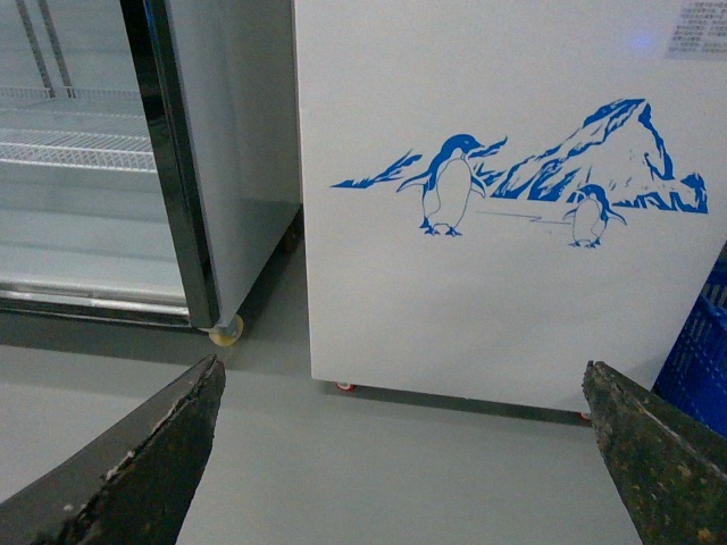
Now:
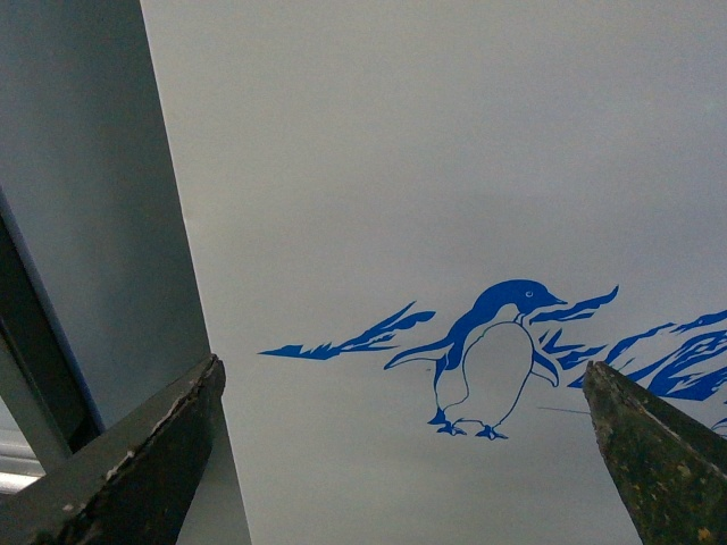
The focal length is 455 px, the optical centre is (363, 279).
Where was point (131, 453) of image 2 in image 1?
on the gripper
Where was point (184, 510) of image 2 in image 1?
on the gripper
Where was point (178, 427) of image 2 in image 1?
on the gripper
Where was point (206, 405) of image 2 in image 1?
on the gripper
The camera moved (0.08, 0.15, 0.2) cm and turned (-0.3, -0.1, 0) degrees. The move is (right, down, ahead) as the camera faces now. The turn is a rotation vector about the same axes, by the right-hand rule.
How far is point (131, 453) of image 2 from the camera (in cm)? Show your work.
Match in image 1: it moves with the camera, so can't triangulate
Depth by eye ≈ 6.8 cm
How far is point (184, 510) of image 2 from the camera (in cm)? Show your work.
Match in image 1: it moves with the camera, so can't triangulate
Depth by eye ≈ 8.5 cm
